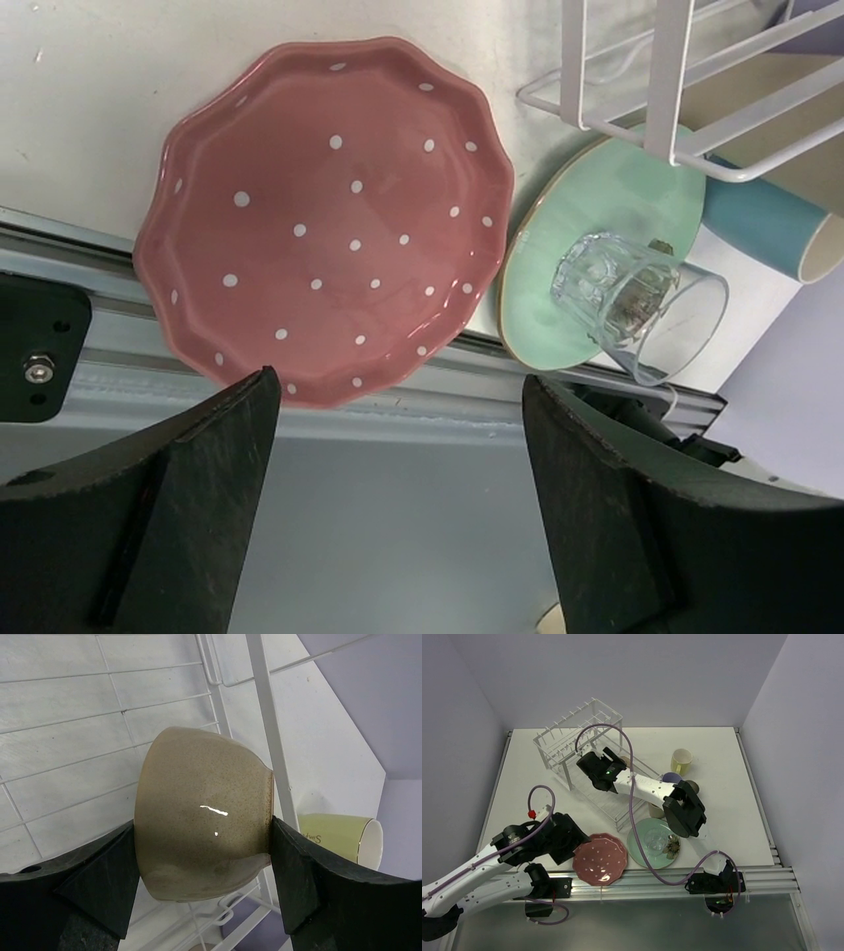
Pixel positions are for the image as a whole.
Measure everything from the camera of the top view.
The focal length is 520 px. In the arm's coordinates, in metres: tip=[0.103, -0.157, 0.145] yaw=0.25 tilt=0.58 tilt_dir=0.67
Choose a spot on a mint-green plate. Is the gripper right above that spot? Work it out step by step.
Mint-green plate: pixel (620, 198)
Going straight down, the gripper lands at: (264, 208)
Error right in the image ≈ 0.248 m
Error up in the image ≈ -0.050 m
Image right, in the arm's axes = (cos(yaw), sin(yaw)) = (cos(0.25), sin(0.25)) = (0.969, 0.247)
Image up, in the arm's axes = (-sin(yaw), cos(yaw)) = (-0.247, 0.969)
Move = error right × image right + error up × image up = 0.248 × (0.969, 0.247) + (-0.050) × (-0.247, 0.969) = (0.253, 0.013) m
New position = tip + move = (0.103, -0.157) + (0.253, 0.013) = (0.356, -0.144) m
Distance to move = √(0.253² + 0.013²) = 0.253 m
Lined up (within 0.02 m)? 0.253 ≥ 0.02, so no
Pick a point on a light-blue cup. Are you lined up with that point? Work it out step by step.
Light-blue cup: pixel (765, 224)
Going straight down, the gripper lands at: (264, 208)
Error right in the image ≈ 0.331 m
Error up in the image ≈ -0.063 m
Image right, in the arm's axes = (cos(yaw), sin(yaw)) = (cos(0.25), sin(0.25)) = (0.969, 0.247)
Image up, in the arm's axes = (-sin(yaw), cos(yaw)) = (-0.247, 0.969)
Move = error right × image right + error up × image up = 0.331 × (0.969, 0.247) + (-0.063) × (-0.247, 0.969) = (0.336, 0.021) m
New position = tip + move = (0.103, -0.157) + (0.336, 0.021) = (0.439, -0.136) m
Distance to move = √(0.336² + 0.021²) = 0.337 m
Lined up (within 0.02 m)? 0.337 ≥ 0.02, so no
